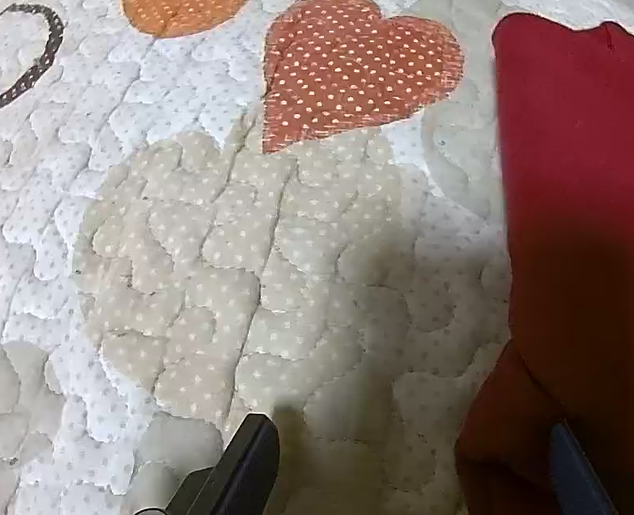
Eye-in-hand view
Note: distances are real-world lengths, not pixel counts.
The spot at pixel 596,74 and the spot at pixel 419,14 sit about 0.08m from each other.
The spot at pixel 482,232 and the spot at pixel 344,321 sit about 0.05m from each other.
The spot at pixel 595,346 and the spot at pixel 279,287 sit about 0.09m from each other.
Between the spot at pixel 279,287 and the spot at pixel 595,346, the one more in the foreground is the spot at pixel 595,346.
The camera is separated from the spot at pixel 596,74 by 0.16m.
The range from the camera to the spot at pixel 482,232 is 0.15m.
